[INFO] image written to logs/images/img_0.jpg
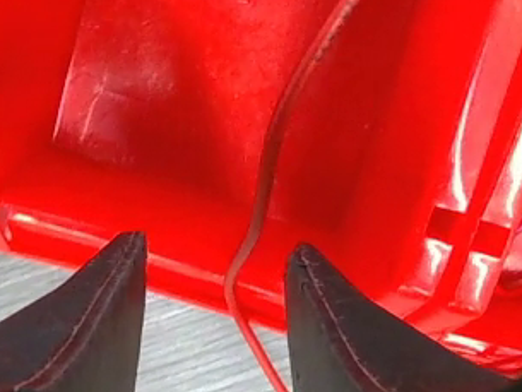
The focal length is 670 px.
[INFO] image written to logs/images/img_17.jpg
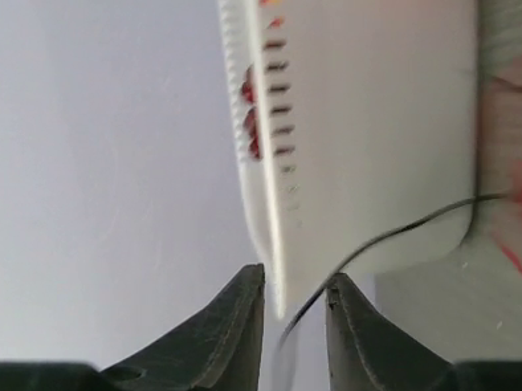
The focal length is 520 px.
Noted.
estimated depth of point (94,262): 27 inches.
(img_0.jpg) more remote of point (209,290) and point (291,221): Point (291,221).
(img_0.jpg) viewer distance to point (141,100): 8 inches.
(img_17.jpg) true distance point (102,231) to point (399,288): 15 inches.
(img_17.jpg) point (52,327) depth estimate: 27 inches.
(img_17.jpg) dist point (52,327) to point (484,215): 22 inches.
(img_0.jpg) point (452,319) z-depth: 6 inches.
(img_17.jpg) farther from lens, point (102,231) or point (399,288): Point (102,231).
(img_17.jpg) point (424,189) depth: 13 inches.
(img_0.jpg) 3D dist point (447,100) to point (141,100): 4 inches.
